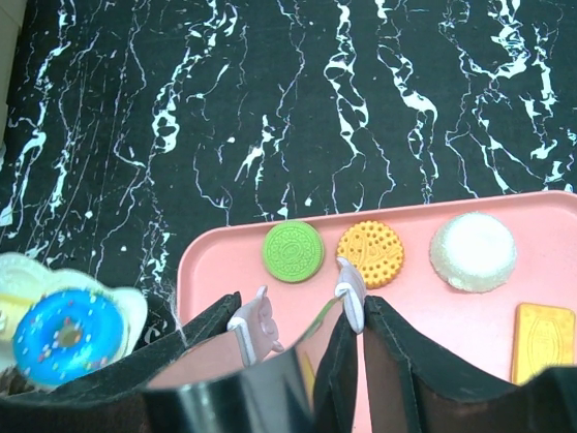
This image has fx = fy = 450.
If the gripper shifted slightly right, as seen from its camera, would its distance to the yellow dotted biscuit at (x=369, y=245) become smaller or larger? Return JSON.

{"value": "smaller"}

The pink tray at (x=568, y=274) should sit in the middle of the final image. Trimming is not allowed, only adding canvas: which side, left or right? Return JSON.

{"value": "right"}

